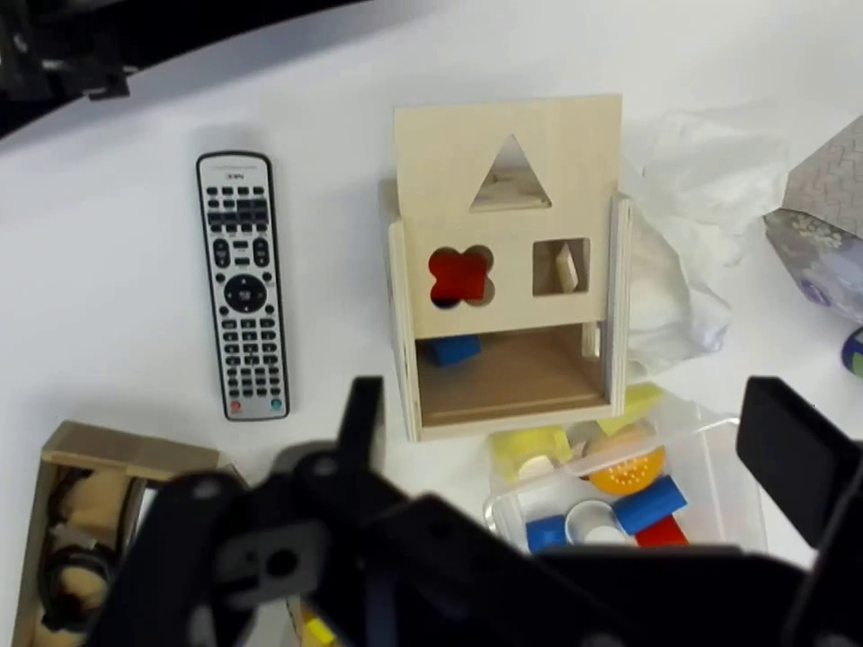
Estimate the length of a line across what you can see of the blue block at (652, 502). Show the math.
Real size: about 6.1 cm
Endpoints: (618, 521), (677, 489)
Size in pixels = sqrt((677 - 618)^2 + (521 - 489)^2) = 67 px
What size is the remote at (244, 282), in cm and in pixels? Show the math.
Real size: about 20.5 cm
Endpoints: (231, 151), (258, 419)
Size in pixels = sqrt((258 - 231)^2 + (419 - 151)^2) = 269 px
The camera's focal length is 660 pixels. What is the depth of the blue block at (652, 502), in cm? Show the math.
Distance = focal length * real size / size in pixels = 660 * 6.1 / 67 = 60.1 cm
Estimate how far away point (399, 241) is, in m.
0.371
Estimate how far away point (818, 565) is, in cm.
8.4
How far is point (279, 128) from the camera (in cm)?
46.7
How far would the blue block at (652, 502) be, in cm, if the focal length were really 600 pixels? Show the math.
Distance = focal length * real size / size in pixels = 600 * 6.1 / 67 = 54.6 cm
